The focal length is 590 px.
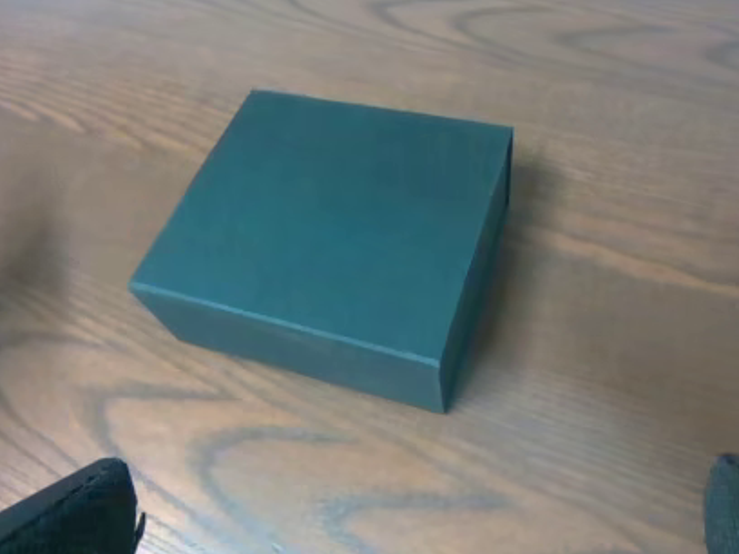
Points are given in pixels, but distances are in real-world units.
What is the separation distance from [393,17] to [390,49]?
0.052 m

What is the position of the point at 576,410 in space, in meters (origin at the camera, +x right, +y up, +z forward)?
(0.134, -0.086, 0.368)

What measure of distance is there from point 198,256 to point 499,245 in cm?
21.4

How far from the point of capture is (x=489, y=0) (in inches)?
23.50

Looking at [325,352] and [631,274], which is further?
[631,274]

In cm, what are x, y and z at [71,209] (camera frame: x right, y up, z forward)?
(-25.9, 5.9, 53.1)

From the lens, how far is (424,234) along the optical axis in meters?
0.354

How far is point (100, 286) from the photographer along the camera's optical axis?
0.480 meters

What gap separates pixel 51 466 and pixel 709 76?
0.604 metres

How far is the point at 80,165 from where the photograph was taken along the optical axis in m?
0.557

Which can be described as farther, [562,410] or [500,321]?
[500,321]

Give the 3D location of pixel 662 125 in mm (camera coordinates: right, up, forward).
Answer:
(246, 127, 477)

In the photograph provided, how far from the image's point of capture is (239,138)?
422 mm

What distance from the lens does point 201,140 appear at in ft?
1.804

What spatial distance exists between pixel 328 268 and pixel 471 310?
0.324ft

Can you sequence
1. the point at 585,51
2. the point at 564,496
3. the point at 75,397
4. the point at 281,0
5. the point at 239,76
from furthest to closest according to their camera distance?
1. the point at 281,0
2. the point at 239,76
3. the point at 585,51
4. the point at 75,397
5. the point at 564,496

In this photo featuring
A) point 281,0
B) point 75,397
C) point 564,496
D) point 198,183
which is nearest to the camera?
point 564,496

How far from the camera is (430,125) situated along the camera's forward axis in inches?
15.72

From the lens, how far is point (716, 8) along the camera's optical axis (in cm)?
54.2

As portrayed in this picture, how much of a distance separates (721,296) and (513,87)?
0.256 m

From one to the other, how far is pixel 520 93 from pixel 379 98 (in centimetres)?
12.8

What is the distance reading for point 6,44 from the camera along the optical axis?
680 millimetres

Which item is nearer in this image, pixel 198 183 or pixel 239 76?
pixel 198 183
